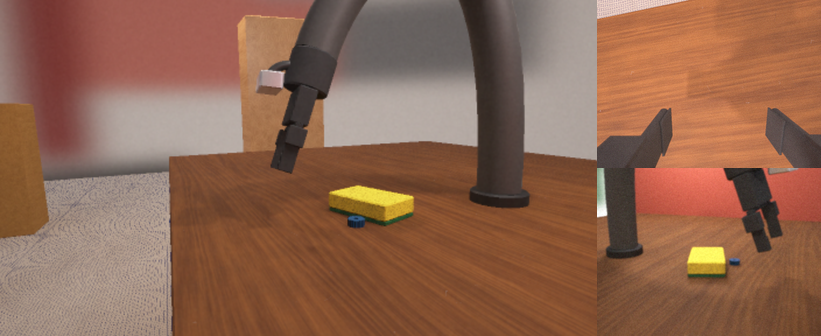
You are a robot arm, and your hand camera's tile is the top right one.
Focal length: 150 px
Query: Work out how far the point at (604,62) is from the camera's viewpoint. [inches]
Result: It's 8.2 inches away.
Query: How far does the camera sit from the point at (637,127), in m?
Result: Looks like 0.191 metres.
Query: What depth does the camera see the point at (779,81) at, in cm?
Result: Approximately 18.2 centimetres.
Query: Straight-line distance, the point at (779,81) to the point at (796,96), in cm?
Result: Roughly 2.5 centimetres.
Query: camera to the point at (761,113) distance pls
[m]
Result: Its depth is about 0.179 metres.
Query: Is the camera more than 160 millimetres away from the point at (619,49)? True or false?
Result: True.
